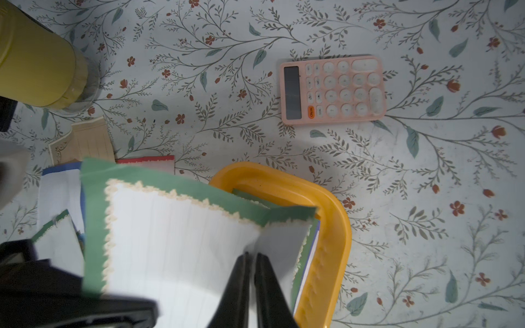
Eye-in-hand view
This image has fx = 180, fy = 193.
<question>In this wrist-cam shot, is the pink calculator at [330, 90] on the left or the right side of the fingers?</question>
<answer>right</answer>
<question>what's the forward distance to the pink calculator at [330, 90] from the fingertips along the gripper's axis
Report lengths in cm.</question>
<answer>20.9 centimeters</answer>
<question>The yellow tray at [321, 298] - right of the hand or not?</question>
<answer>yes</answer>
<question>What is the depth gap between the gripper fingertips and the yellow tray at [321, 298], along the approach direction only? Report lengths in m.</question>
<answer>0.054 meters</answer>
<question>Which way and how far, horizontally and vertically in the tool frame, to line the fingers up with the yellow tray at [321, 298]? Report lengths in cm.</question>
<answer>right by 7.1 centimeters and down by 12.5 centimeters</answer>
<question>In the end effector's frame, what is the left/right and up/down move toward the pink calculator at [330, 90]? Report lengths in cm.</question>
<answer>right by 10.3 centimeters and up by 5.5 centimeters</answer>
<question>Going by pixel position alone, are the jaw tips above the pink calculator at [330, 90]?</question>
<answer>no</answer>
